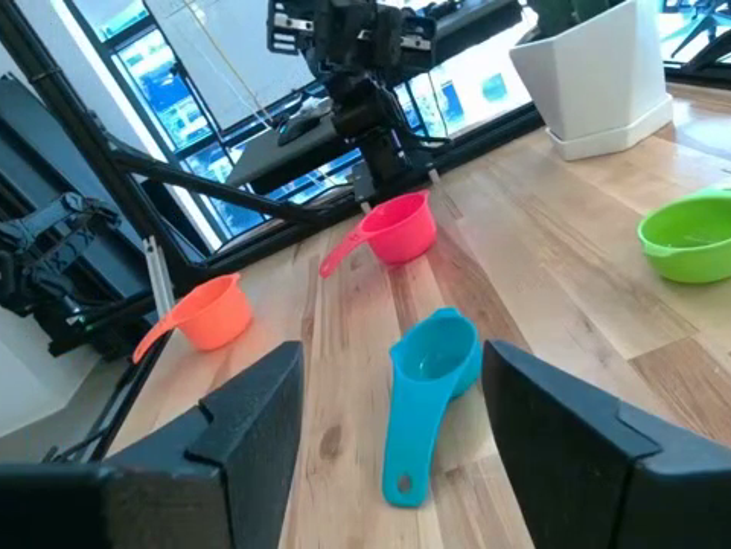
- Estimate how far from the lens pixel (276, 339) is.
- 51.9 cm.
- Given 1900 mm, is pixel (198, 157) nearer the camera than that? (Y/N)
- N.
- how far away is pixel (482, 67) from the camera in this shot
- 322.1 cm.
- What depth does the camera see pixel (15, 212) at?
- 224.7 cm.
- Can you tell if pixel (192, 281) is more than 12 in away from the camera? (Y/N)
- Y.
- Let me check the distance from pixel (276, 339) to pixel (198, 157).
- 325.9 cm.
